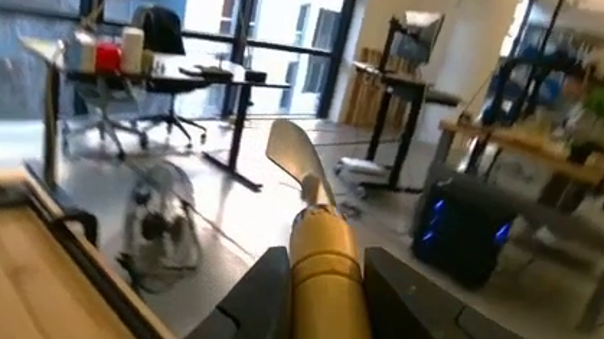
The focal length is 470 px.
Now find how far the trowel located at column 319, row 250 is from the spot at column 140, row 55.
(A) 261 centimetres
(B) 372 centimetres
(C) 183 centimetres
(D) 128 centimetres
-> (A) 261 centimetres
The trowel located at column 319, row 250 vs the spot at column 434, row 26: is the first one farther from the camera?
(A) No
(B) Yes
-> (A) No
farther from camera: the spot at column 346, row 182 or the spot at column 140, row 55?
(A) the spot at column 346, row 182
(B) the spot at column 140, row 55
-> (A) the spot at column 346, row 182
What is the distance between the spot at column 420, row 186 and the spot at column 366, row 267, measured point to point?
(A) 253 centimetres
(B) 400 centimetres
-> (B) 400 centimetres
What's the z-distance of the spot at column 366, row 267 from the camera?
(A) 9 centimetres
(B) 6 centimetres
-> (A) 9 centimetres
Tell me how far into the scene the spot at column 45, row 283 sits, measured from the camera.
(A) 66 centimetres
(B) 242 centimetres
(C) 102 centimetres
(D) 157 centimetres
-> (A) 66 centimetres
What is the Euclidean distance between the spot at column 434, row 26 and the spot at column 45, row 283?
(A) 331 centimetres
(B) 161 centimetres
-> (A) 331 centimetres
